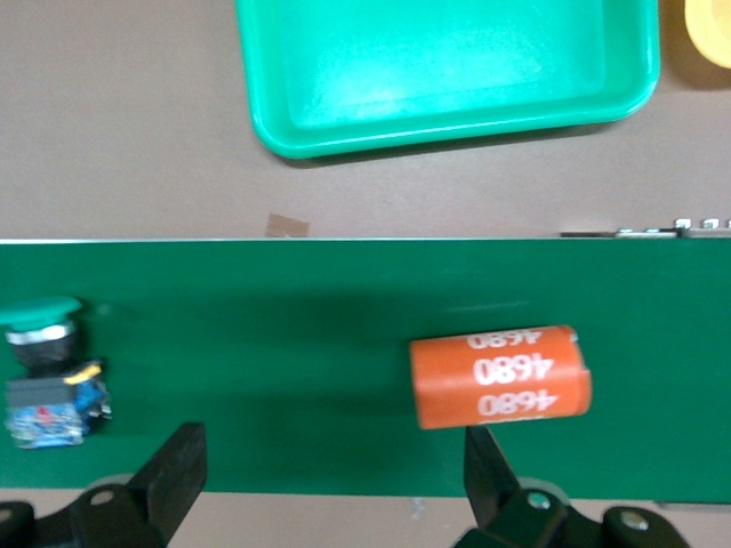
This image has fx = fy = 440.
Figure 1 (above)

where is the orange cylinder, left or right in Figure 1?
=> right
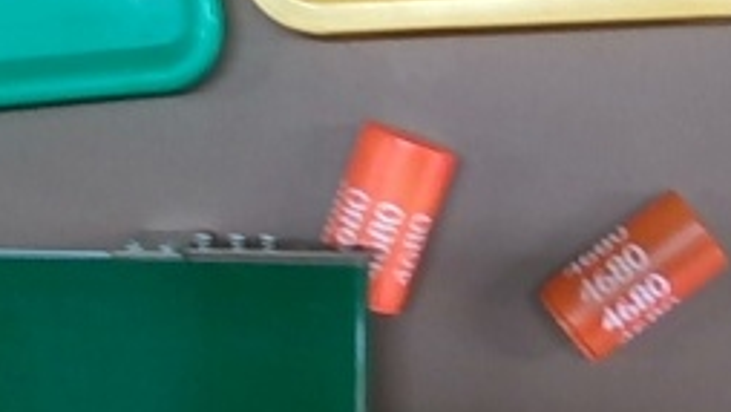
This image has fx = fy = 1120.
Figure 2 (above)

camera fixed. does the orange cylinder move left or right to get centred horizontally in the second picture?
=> left
